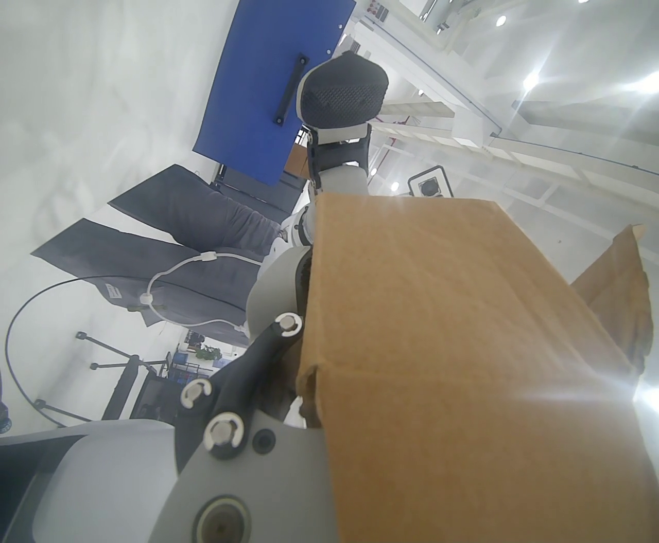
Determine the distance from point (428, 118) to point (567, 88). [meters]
3.04m
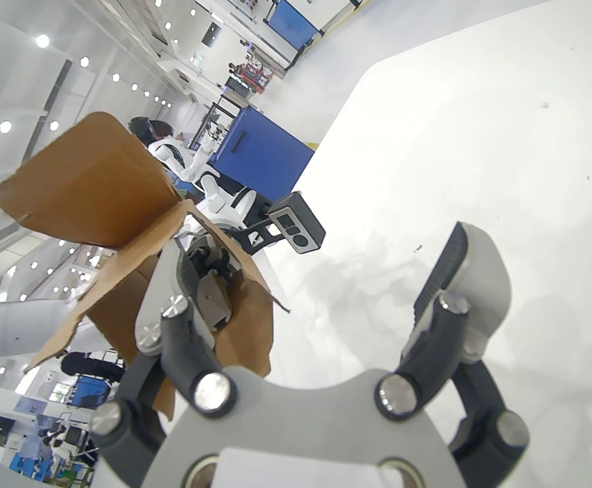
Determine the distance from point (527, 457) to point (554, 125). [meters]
0.30m
